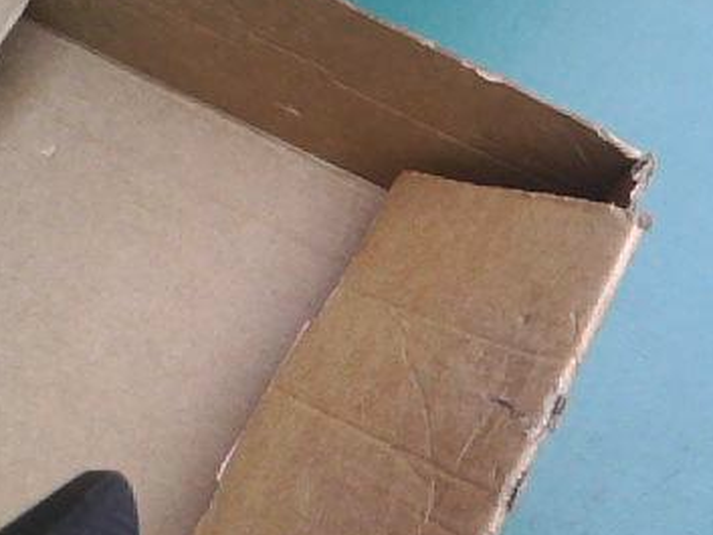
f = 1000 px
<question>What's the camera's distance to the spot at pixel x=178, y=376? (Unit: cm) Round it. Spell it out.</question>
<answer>Thirty-four centimetres.</answer>
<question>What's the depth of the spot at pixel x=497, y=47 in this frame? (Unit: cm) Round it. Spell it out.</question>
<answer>Thirty-eight centimetres.</answer>
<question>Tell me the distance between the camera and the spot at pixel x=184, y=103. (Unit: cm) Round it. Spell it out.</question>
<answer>Thirty-six centimetres.</answer>
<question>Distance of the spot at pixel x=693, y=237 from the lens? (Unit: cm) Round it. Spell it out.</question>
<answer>Thirty-six centimetres.</answer>
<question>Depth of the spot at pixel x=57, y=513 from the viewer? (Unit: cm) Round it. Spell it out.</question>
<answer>Eleven centimetres.</answer>
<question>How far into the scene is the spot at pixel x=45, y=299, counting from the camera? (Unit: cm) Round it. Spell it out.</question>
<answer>Thirty-five centimetres.</answer>
